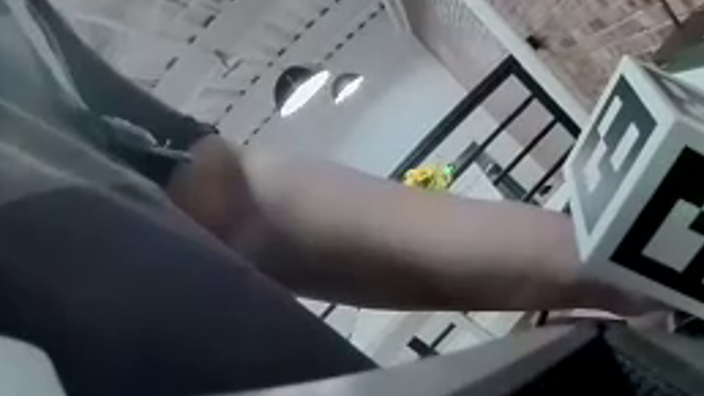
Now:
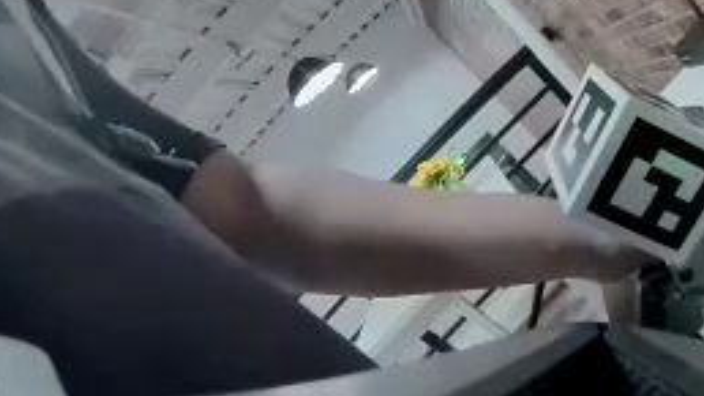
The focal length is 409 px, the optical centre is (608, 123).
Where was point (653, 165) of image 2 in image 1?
moved
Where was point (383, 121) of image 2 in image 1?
[369, 130]
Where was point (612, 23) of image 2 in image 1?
[595, 32]
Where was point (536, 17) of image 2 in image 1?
[521, 27]
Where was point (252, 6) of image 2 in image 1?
[238, 15]
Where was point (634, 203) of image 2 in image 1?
moved
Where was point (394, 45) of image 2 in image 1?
[380, 54]
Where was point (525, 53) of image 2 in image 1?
[510, 62]
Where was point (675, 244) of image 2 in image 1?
moved
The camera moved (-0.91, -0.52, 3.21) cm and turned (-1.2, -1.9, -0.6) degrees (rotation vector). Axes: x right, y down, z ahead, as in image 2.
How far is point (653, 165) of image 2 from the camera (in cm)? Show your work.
In image 1: it moved, so can't triangulate
Depth ≈ 18.4 cm
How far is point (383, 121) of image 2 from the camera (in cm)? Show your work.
In image 1: (369, 130)
Lens distortion: too large to triangulate
Depth ≈ 383.5 cm
